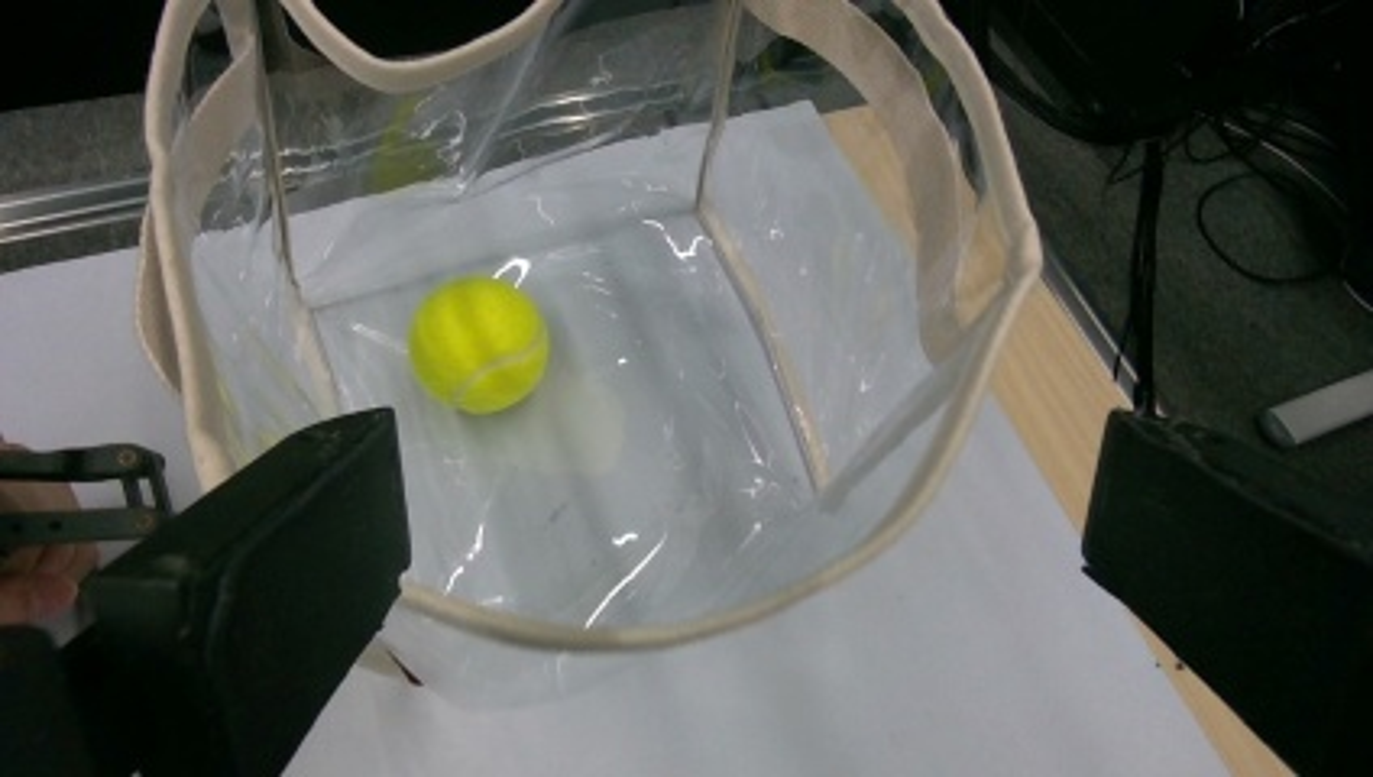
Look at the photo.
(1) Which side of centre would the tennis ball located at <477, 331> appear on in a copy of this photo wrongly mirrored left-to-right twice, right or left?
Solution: left
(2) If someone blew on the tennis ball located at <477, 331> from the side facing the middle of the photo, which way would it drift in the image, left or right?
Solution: left
